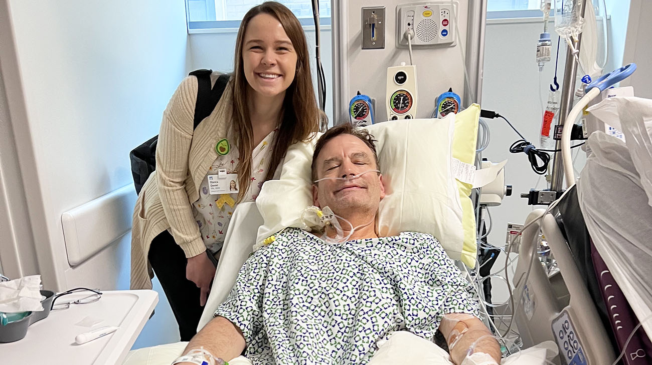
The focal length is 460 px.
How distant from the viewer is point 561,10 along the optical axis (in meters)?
1.71

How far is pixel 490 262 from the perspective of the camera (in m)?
2.06

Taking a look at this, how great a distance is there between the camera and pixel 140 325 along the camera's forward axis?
3.53ft

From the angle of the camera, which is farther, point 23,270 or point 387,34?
point 387,34

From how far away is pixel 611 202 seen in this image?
91 centimetres

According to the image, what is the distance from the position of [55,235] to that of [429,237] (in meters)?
1.25

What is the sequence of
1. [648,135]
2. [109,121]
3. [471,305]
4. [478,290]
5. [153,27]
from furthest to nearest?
[153,27] → [109,121] → [478,290] → [471,305] → [648,135]

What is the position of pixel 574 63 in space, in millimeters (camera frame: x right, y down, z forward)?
(870, -417, 1621)

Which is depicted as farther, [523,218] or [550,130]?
[523,218]

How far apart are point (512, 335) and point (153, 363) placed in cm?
126

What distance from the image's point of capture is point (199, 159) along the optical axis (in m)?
1.67

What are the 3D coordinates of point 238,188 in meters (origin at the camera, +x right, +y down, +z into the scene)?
(-0.32, 0.02, 1.69)

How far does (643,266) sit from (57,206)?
1.66 m

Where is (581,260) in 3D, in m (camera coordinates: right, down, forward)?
(0.58, 0.18, 1.05)

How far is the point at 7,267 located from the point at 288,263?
36.7 inches

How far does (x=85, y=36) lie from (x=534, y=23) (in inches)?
85.5

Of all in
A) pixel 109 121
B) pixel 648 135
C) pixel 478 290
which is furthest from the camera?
pixel 109 121

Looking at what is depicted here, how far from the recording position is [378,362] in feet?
3.76

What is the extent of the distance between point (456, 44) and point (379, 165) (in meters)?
0.65

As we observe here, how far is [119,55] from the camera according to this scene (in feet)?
6.71

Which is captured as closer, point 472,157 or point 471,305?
point 471,305

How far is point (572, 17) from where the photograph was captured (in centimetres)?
168

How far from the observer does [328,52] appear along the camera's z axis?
8.79 feet
